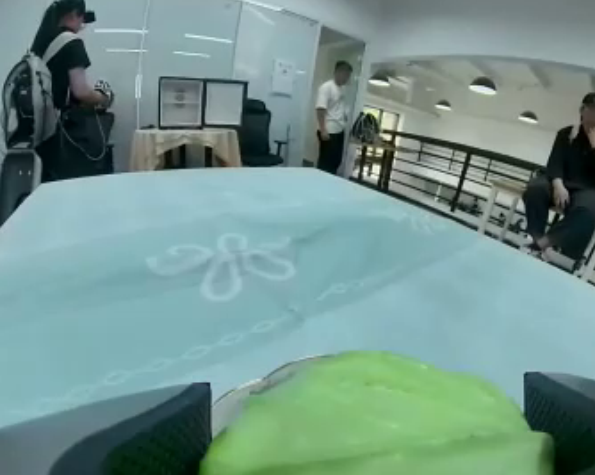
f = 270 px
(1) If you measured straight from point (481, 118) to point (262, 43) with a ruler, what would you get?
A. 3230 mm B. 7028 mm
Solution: A. 3230 mm
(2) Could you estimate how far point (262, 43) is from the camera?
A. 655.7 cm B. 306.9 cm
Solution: B. 306.9 cm
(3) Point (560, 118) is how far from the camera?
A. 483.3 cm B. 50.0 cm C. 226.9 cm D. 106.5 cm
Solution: C. 226.9 cm
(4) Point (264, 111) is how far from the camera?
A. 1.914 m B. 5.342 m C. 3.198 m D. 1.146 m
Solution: C. 3.198 m
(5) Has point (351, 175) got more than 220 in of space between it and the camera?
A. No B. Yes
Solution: A. No
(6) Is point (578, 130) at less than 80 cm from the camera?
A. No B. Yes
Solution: A. No
